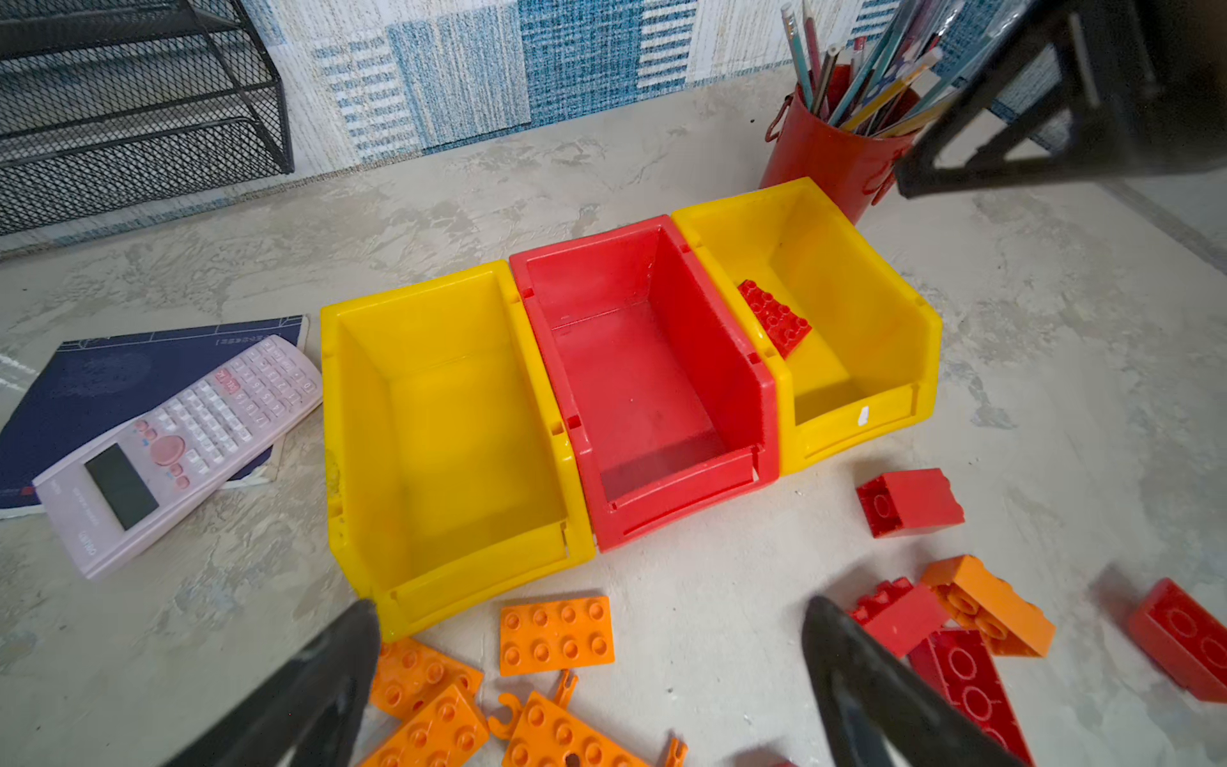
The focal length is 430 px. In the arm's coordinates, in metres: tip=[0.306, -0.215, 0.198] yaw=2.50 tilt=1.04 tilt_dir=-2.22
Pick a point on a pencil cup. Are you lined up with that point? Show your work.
Pencil cup: at (845, 161)
Spot straight below the gripper: (582, 647)
Error right in the picture ≈ 0.196 m
Error up in the picture ≈ 0.284 m
Picture right, in the arm's axes = (cos(yaw), sin(yaw)) = (cos(2.50), sin(2.50)) = (-0.801, 0.598)
Picture up, in the arm's axes = (-sin(yaw), cos(yaw)) = (-0.598, -0.801)
Move = error right · picture right + error up · picture up = 0.196 · (-0.801, 0.598) + 0.284 · (-0.598, -0.801) = (-0.327, -0.110) m
Target = tip + move = (0.306, -0.215) + (-0.327, -0.110) = (-0.021, -0.325) m
Length of the move = √((-0.327)² + (-0.110)²) = 0.345 m
Lined up (within 0.02 m)? 0.345 ≥ 0.02, so no
